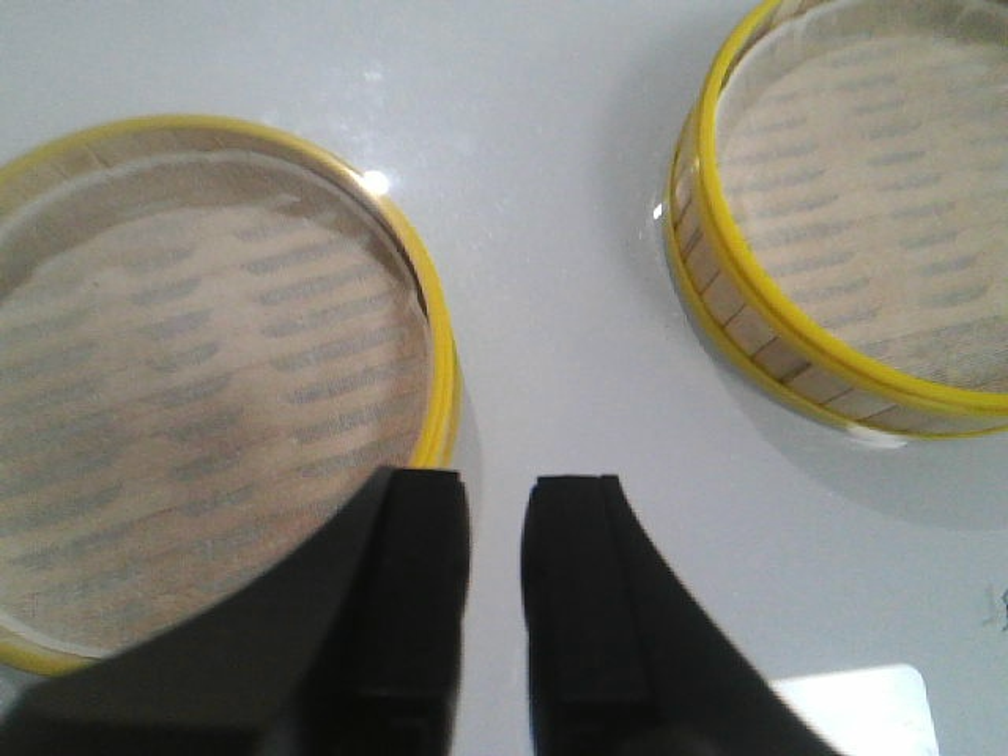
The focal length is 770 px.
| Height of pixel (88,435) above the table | 2 centimeters |
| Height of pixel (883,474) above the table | 0 centimeters |
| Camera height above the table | 34 centimeters |
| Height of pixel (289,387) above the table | 2 centimeters |
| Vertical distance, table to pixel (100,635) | 2 centimeters |
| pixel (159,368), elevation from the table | 2 centimeters |
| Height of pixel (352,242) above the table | 3 centimeters |
